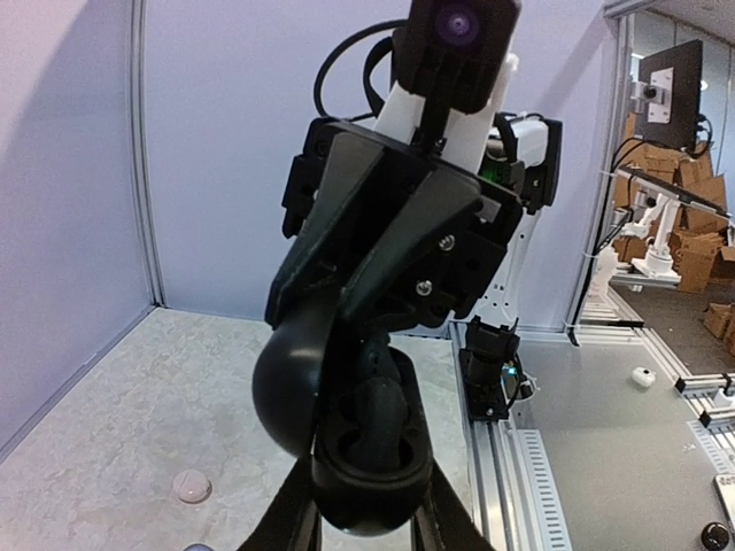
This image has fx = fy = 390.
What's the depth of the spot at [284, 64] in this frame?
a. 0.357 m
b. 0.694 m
b
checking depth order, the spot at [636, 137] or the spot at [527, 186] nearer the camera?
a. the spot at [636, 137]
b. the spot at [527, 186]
b
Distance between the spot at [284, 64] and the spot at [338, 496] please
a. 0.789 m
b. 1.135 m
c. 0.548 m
a
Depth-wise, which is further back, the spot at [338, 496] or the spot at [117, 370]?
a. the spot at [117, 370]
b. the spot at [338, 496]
a
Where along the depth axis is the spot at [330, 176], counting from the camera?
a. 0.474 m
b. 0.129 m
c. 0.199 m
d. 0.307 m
b
